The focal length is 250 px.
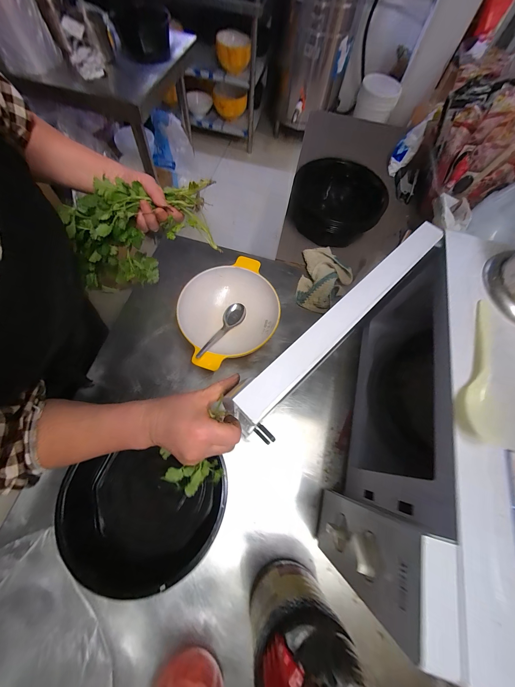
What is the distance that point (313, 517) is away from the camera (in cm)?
41.4

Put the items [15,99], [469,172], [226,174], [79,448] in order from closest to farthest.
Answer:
[79,448] < [15,99] < [469,172] < [226,174]

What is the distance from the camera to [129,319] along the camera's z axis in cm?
53.3

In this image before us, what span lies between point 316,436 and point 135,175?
1.745 feet

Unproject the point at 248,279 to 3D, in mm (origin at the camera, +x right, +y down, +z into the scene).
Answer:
(-19, -134, 518)

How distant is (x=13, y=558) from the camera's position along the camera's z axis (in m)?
0.34

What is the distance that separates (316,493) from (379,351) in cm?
28.7

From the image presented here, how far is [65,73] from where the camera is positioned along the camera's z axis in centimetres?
92.5

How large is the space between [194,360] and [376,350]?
353 mm

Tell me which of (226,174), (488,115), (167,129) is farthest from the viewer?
(226,174)

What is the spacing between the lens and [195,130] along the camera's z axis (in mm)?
2031

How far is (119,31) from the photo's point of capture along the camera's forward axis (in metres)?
0.95

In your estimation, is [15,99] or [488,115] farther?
[488,115]

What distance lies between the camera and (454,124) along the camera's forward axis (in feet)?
1.89

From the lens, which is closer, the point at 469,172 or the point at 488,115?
the point at 488,115

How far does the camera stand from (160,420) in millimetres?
275

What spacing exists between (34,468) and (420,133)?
1.10 metres

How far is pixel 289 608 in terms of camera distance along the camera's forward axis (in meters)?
0.27

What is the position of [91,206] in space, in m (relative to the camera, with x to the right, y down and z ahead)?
(-0.253, -0.208, 0.378)

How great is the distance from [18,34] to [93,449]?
53.18 inches

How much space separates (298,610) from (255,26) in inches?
93.52

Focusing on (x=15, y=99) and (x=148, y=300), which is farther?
(x=148, y=300)

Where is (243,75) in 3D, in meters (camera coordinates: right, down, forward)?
(-0.093, -1.755, 1.625)
